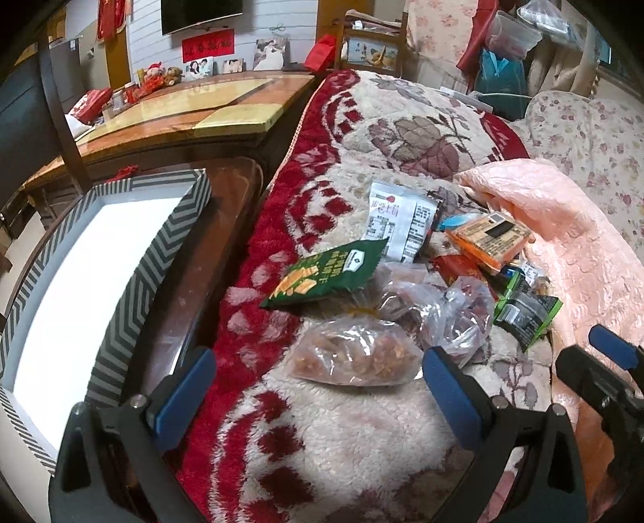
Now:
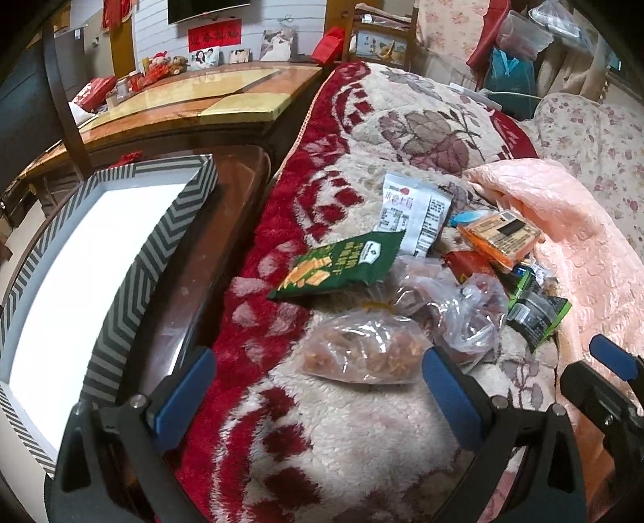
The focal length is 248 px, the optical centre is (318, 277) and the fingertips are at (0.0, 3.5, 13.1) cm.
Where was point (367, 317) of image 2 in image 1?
[353, 322]
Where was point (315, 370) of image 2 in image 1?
[305, 373]
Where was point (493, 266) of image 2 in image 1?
[481, 268]
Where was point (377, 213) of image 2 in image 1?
[365, 221]
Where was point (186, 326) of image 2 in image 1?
[184, 335]
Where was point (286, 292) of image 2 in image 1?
[277, 300]
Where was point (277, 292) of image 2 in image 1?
[269, 301]
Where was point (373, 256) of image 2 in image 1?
[356, 264]
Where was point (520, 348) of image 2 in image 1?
[511, 348]
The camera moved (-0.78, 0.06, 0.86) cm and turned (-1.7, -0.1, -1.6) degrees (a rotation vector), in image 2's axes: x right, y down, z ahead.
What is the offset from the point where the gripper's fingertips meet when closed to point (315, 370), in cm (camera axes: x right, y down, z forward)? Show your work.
In image 1: (305, 373)
Lens distortion: too large to triangulate
Depth by eye ≈ 13.7 cm
Right of the camera ≈ -0.2 cm
Down from the camera ≈ 5.4 cm
Offset = (right, down, depth) - fingertips = (-0.2, 5.4, 13.7) - (0.0, 3.5, 13.1) = (-0.2, 1.9, 0.6) cm
Between the fingers? no
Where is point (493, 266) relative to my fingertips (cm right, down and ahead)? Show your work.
In image 1: (481, 268)
Lens distortion: too large to triangulate
Depth by eye ≈ 18.4 cm
Right of the camera ≈ 15.8 cm
Down from the camera ≈ -1.0 cm
Offset = (right, down, depth) - fingertips = (15.8, -1.0, 18.4) - (0.0, 3.5, 13.1) = (15.8, -4.5, 5.3) cm
Between the fingers? no
